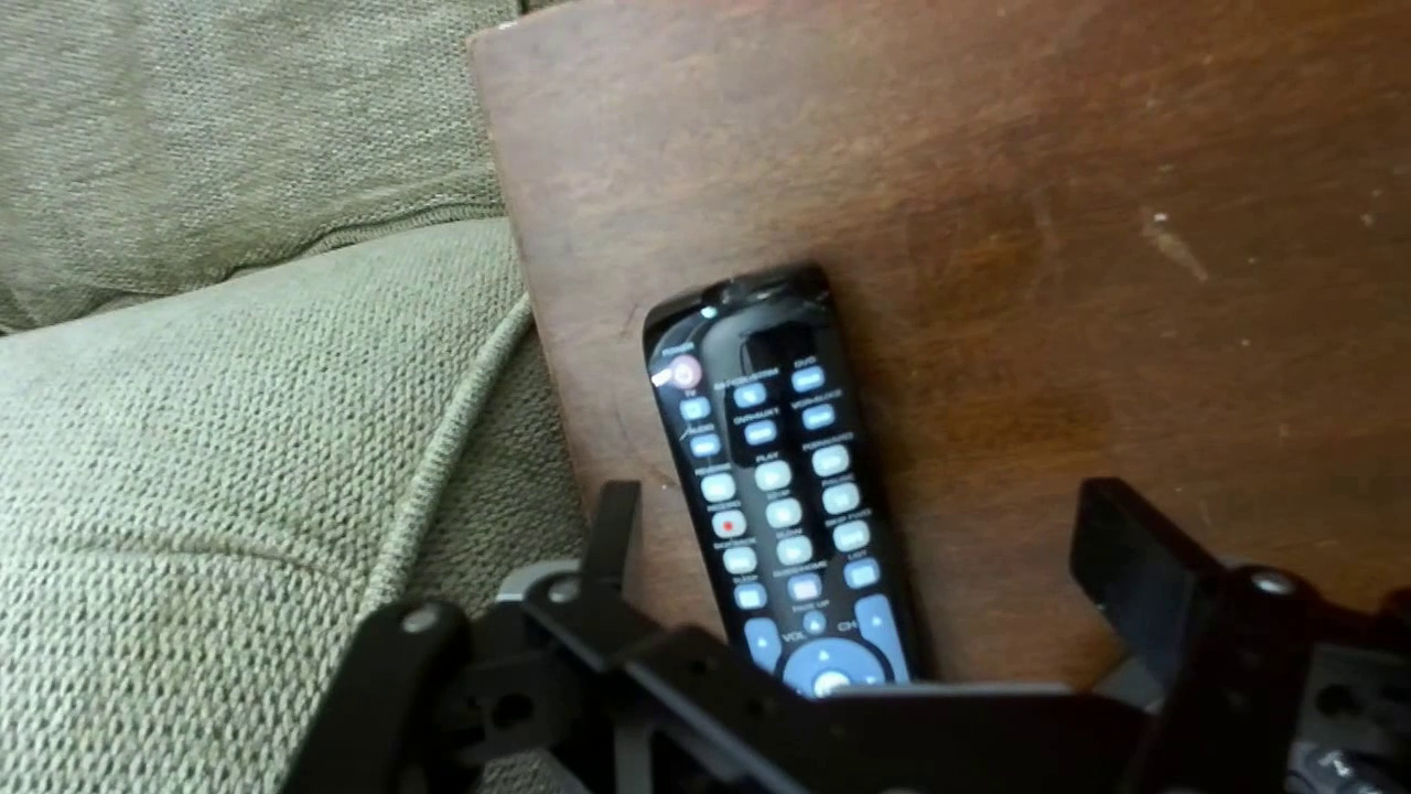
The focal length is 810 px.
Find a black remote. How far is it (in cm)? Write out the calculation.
Location: (746, 365)
Edge pixels: (691, 515), (873, 465)
Size in the image = sqrt((873 - 691)^2 + (515 - 465)^2) = 189 px
Actual size ≈ 5.0 cm
Depth = focal length * actual size / size in the image = 810 * 5.0 / 189 = 21.4 cm
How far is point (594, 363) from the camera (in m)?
0.231
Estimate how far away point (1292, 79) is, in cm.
18.4
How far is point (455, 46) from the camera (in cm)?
36.1
